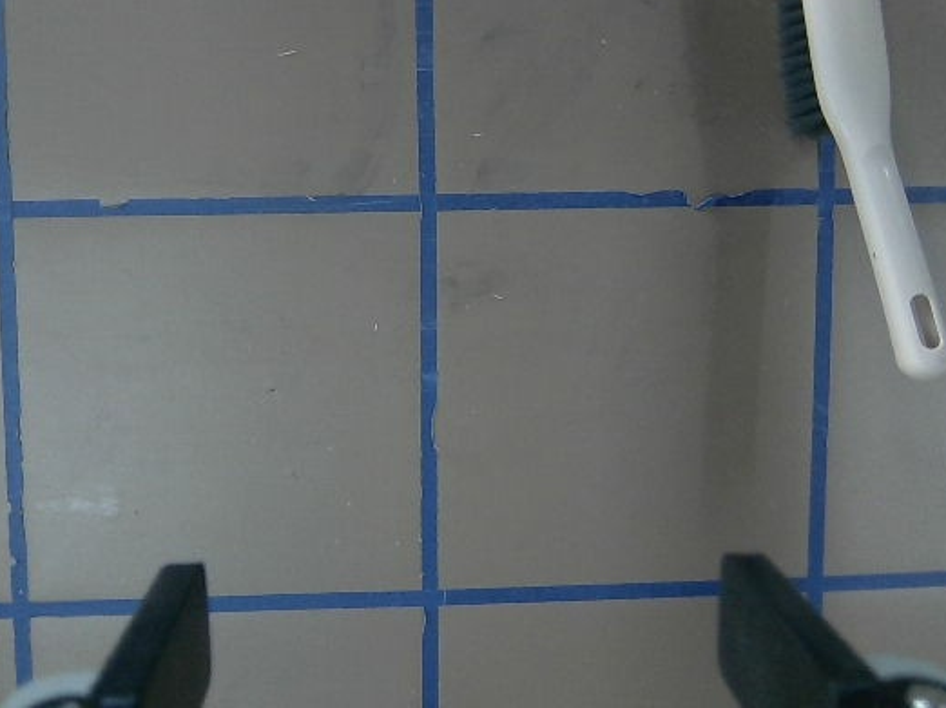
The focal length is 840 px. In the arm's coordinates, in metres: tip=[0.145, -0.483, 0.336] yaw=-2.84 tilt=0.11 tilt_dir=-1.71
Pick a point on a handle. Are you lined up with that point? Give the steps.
Handle: pixel (923, 354)
Spot straight below the gripper: (397, 370)
Offset right in the image ≈ 0.259 m
Offset up in the image ≈ 0.011 m
Image right, in the arm's axes = (cos(yaw), sin(yaw)) = (cos(-2.84), sin(-2.84)) = (-0.955, -0.297)
Image up, in the arm's axes = (-sin(yaw), cos(yaw)) = (0.297, -0.955)
Move = offset right × image right + offset up × image up = 0.259 × (-0.955, -0.297) + 0.011 × (0.297, -0.955) = (-0.244, -0.087) m
Goal = tip + move = (0.145, -0.483) + (-0.244, -0.087) = (-0.099, -0.570) m
Length of the move = √((-0.244)² + (-0.087)²) = 0.259 m
Lined up (within 0.02 m)? 0.259 ≥ 0.02, so no
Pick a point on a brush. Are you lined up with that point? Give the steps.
Brush: pixel (834, 57)
Spot straight below the gripper: (397, 370)
Offset right in the image ≈ 0.230 m
Offset up in the image ≈ 0.165 m
Image right, in the arm's axes = (cos(yaw), sin(yaw)) = (cos(-2.84), sin(-2.84)) = (-0.955, -0.297)
Image up, in the arm's axes = (-sin(yaw), cos(yaw)) = (0.297, -0.955)
Move = offset right × image right + offset up × image up = 0.230 × (-0.955, -0.297) + 0.165 × (0.297, -0.955) = (-0.171, -0.226) m
Goal = tip + move = (0.145, -0.483) + (-0.171, -0.226) = (-0.026, -0.709) m
Length of the move = √((-0.171)² + (-0.226)²) = 0.283 m
Lined up (within 0.02 m)? 0.283 ≥ 0.02, so no
